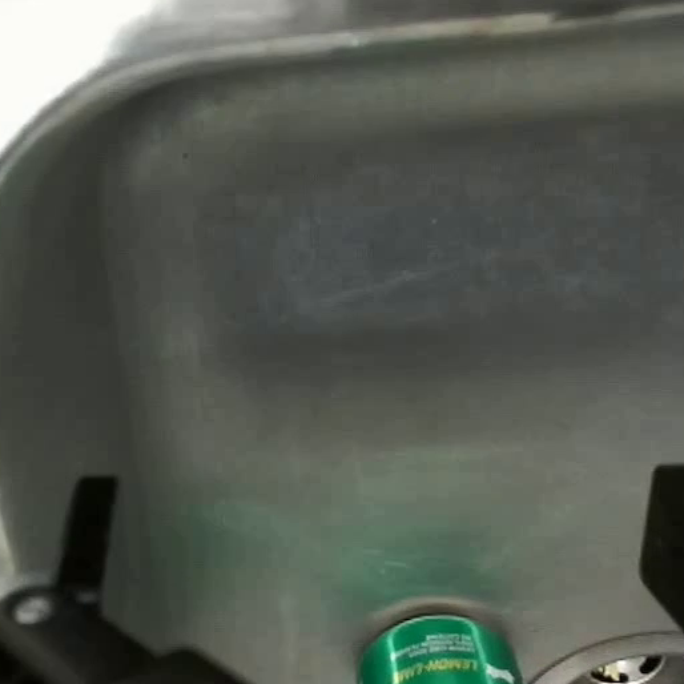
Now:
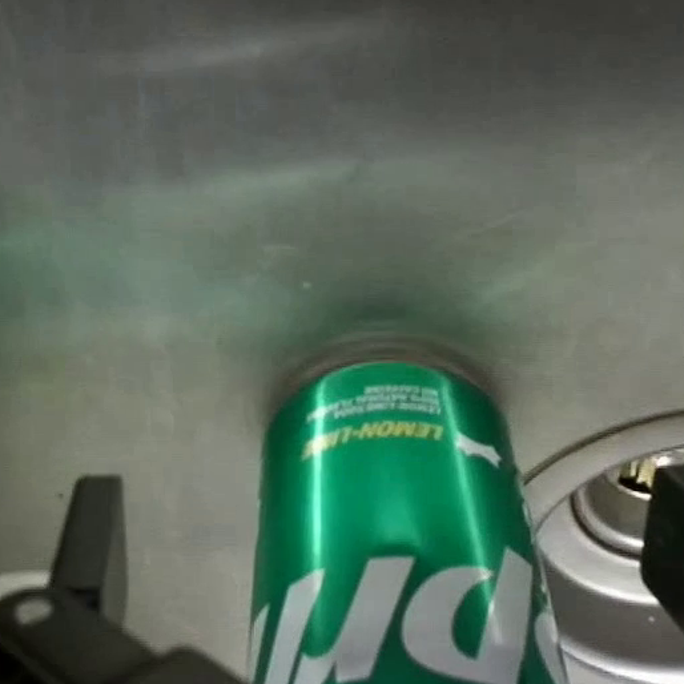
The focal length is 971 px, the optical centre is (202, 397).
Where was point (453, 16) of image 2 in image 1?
[465, 433]
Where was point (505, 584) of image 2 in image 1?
out of view
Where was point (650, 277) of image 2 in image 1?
[591, 561]
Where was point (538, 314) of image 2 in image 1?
[526, 584]
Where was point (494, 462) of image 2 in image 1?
[510, 681]
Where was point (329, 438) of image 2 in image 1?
[404, 673]
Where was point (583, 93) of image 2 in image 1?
[540, 468]
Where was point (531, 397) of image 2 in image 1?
[527, 633]
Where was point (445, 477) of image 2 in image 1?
out of view
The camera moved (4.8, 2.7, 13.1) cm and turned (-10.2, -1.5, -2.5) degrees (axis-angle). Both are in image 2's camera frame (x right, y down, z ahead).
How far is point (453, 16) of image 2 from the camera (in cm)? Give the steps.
Match in image 1: (465, 433)
Lens distortion: small
With the camera's turn undone = (465, 433) rotated by (10.2, 1.5, 2.5) degrees = (497, 271)
Shift in y = 271 - 16 = 255 px
Pixels from centre = 271 - 397 = -126 px
Depth = (focal length × move down - pixels from centre × move ahead) / shift = (971 × 2.7 - (-126) × 13.1) / 255 = (2621.7 - (-1650.6)) / 255 = 4272.3 / 255 = 16.8 cm
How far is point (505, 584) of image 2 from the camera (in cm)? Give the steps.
Match in image 1: out of view, so can't triangulate
Depth ≈ 16.8 cm
